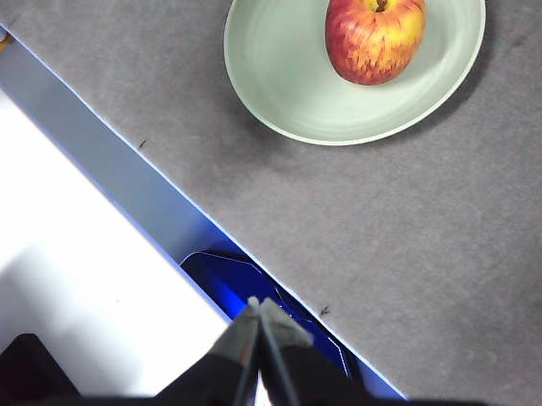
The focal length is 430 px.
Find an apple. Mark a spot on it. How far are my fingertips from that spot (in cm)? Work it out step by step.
Where the fingertips would meet: pixel (260, 313), depth ≈ 13.4 cm
Apple: pixel (374, 36), depth ≈ 28.7 cm
Ahead = object depth − fingertip depth = 28.7 − 13.4 = 15.3 cm
Right of the fingertips ≈ 7.4 cm
Down from the fingertips ≈ -15.3 cm
Total distance = √(ahead² + right² + down²) = √(15.3² + 7.4² + (-15.3)²) = 22.9 cm
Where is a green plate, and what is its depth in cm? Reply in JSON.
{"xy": [284, 77], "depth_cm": 37.3}
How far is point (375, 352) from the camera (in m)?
0.31
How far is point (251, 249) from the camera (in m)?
0.35
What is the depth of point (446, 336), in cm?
30.3
